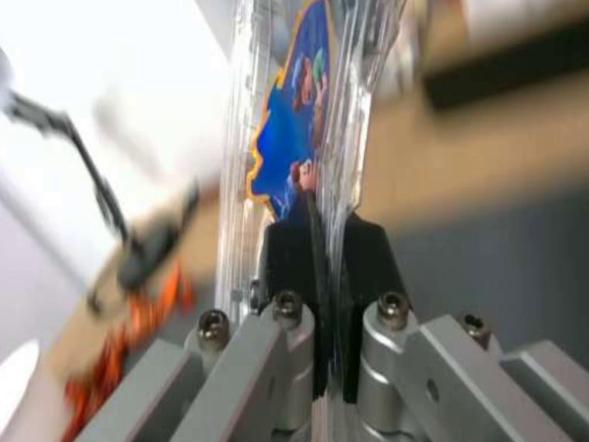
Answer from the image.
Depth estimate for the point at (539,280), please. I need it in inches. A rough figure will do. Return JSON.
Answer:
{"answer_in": 12}
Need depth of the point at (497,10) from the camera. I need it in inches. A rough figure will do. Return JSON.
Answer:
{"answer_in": 16}
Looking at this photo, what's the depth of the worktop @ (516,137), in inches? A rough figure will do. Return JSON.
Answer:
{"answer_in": 17}
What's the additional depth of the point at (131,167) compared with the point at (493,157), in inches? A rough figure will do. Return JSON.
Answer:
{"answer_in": 17}
